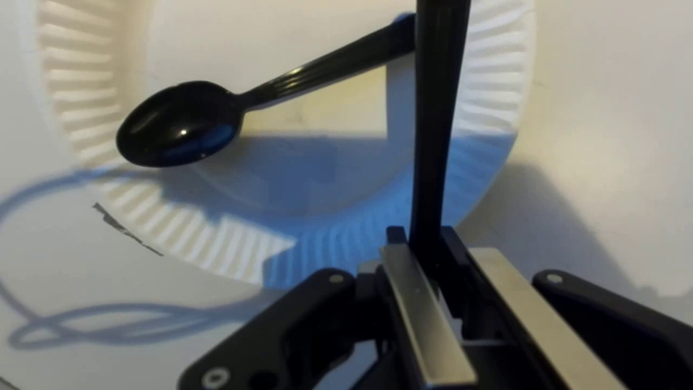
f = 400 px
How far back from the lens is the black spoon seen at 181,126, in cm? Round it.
18 cm
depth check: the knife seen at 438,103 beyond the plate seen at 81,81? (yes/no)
no
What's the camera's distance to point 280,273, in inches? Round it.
8 in
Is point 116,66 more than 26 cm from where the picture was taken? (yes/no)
no
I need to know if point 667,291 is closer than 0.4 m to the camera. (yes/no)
yes
